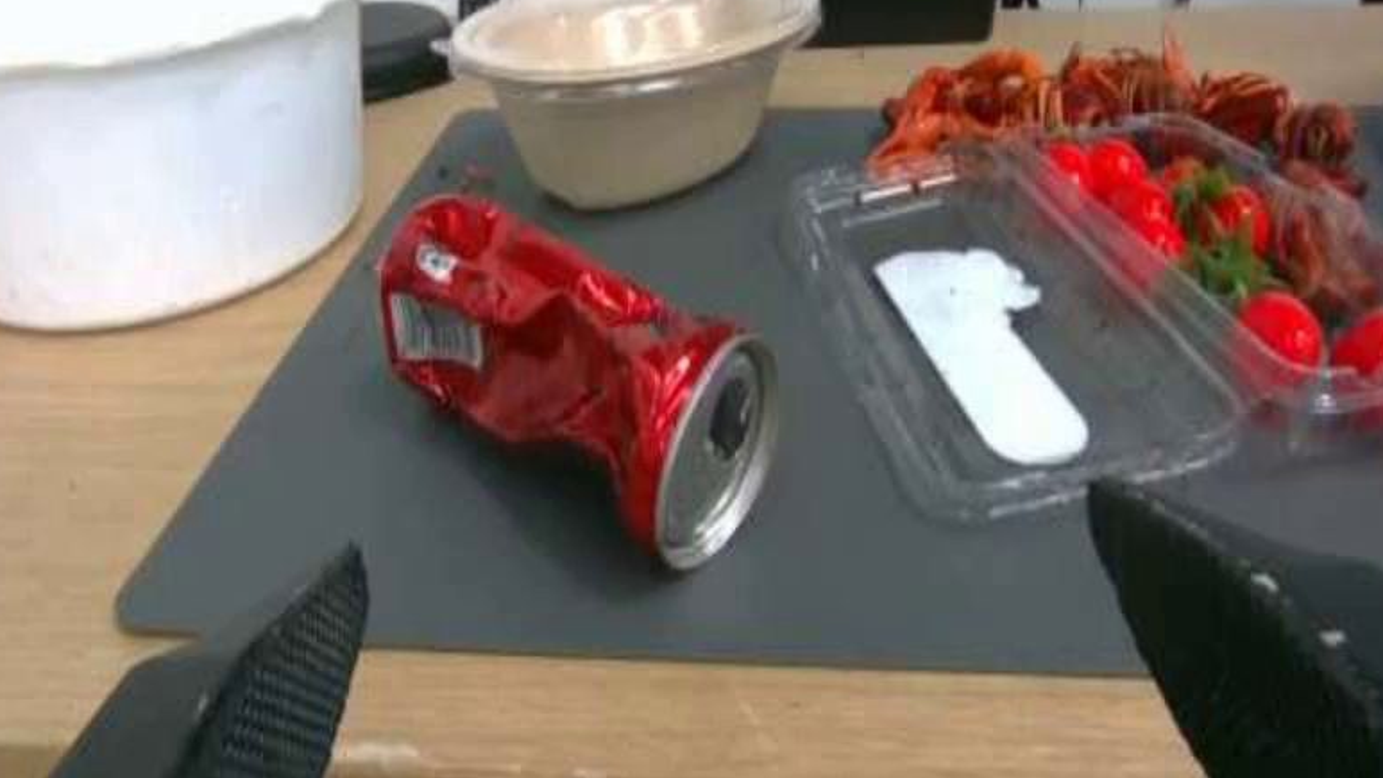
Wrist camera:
the crushed red can est. width: 5.5 cm
length (the crushed red can): 13.2 cm
the crushed red can z distance from camera: 25.4 cm
